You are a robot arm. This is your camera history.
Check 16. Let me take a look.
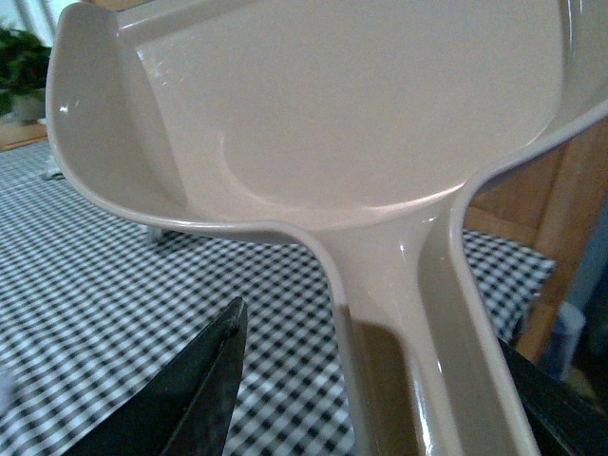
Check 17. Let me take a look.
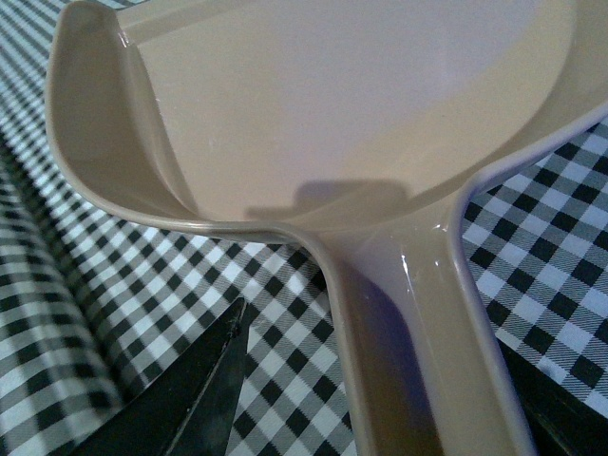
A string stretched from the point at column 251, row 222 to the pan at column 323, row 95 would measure 11 centimeters.
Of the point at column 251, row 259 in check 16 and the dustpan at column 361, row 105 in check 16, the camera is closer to the dustpan at column 361, row 105 in check 16.
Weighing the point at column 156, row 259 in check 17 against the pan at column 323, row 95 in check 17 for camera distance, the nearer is the pan at column 323, row 95 in check 17.
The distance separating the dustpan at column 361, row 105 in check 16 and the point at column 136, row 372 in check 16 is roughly 37 centimeters.
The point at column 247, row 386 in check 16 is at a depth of 38 centimeters.
